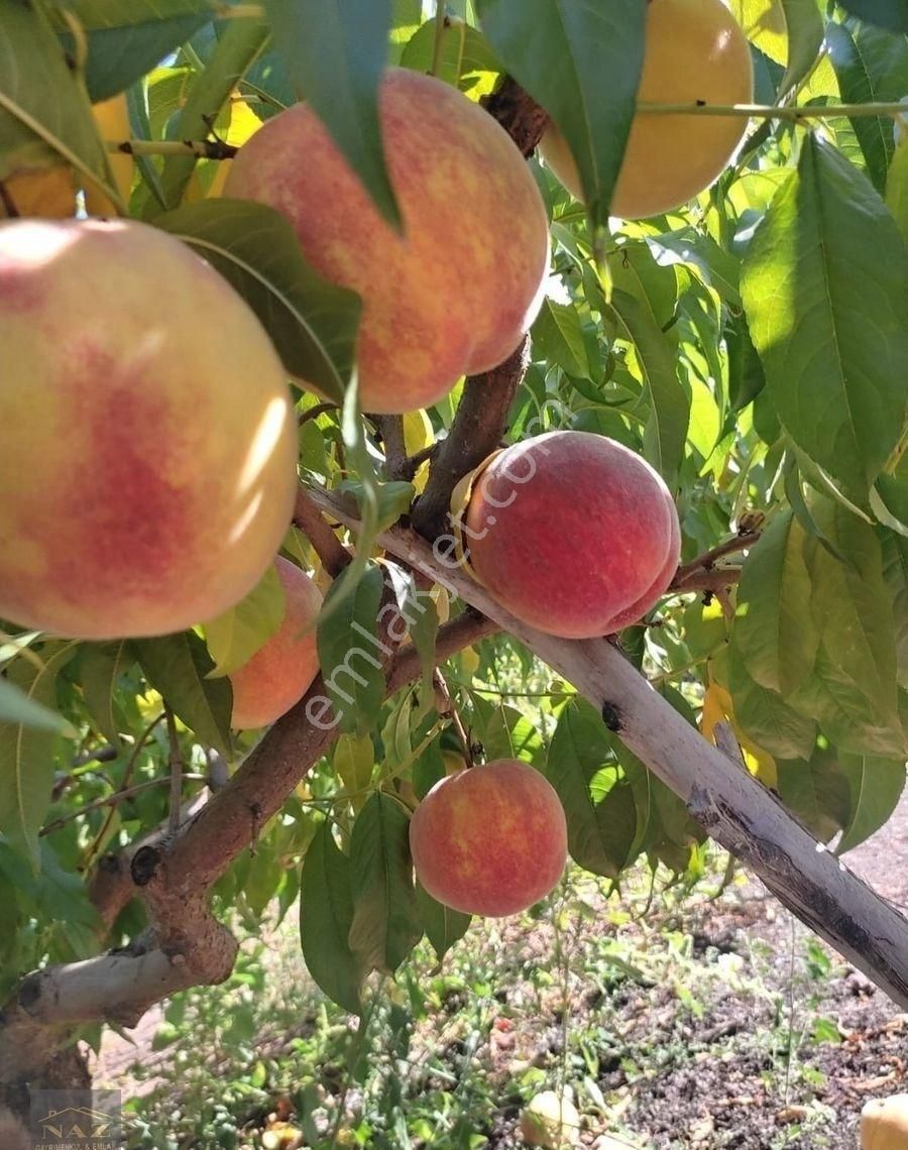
the peach at (439, 246) longest dimension (millimetres) ... 80
